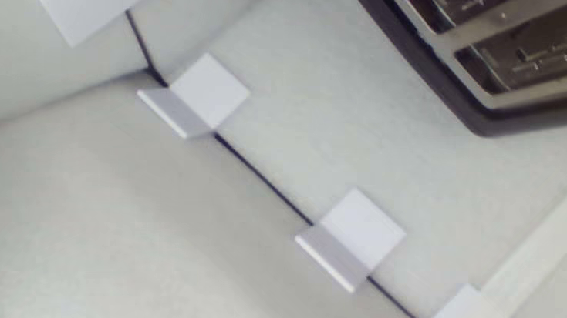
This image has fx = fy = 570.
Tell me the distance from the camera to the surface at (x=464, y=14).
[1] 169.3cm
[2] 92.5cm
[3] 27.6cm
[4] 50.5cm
[4] 50.5cm
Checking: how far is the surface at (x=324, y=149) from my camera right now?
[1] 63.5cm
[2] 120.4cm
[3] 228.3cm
[1] 63.5cm
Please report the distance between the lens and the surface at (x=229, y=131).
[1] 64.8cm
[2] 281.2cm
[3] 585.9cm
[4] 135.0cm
[1] 64.8cm
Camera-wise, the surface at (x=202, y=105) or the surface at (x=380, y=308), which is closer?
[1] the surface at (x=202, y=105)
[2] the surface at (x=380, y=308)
[2] the surface at (x=380, y=308)
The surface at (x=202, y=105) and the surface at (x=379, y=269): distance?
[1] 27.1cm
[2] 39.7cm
[1] 27.1cm
